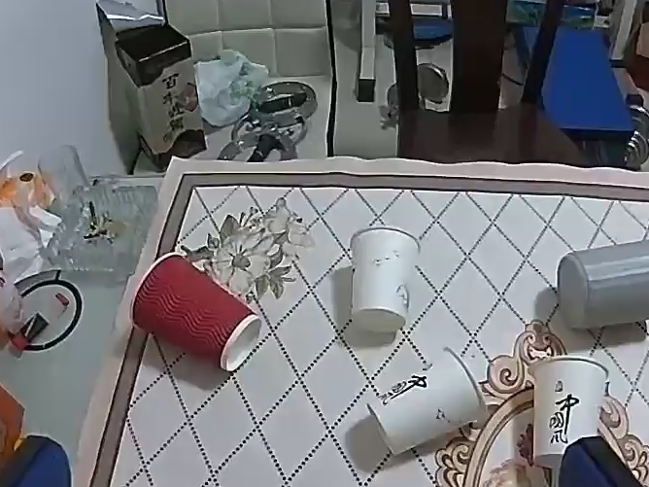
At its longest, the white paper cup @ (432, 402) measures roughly 8.8 centimetres.
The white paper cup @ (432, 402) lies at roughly 48.2 centimetres from the camera.
